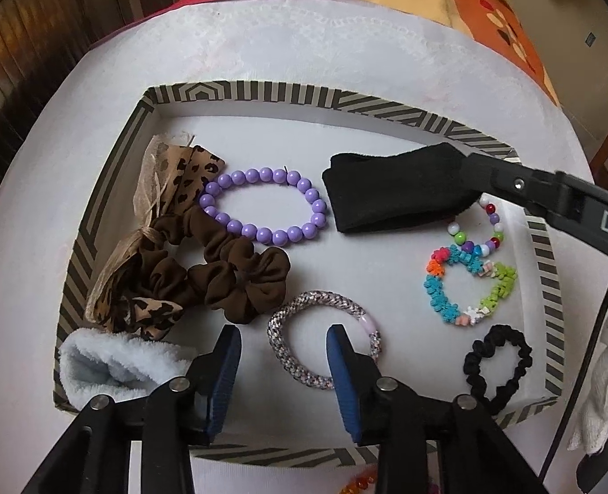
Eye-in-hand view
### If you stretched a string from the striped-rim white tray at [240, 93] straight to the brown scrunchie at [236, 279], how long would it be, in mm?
about 141 millimeters

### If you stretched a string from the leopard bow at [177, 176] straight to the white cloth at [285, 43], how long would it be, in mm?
about 177 millimeters

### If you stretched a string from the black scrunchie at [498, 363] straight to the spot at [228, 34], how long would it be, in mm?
about 374 millimeters

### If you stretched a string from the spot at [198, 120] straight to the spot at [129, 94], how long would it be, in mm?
about 96 millimeters

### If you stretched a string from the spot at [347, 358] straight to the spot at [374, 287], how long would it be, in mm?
about 76 millimeters

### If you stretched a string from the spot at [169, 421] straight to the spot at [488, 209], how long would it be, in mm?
about 257 millimeters

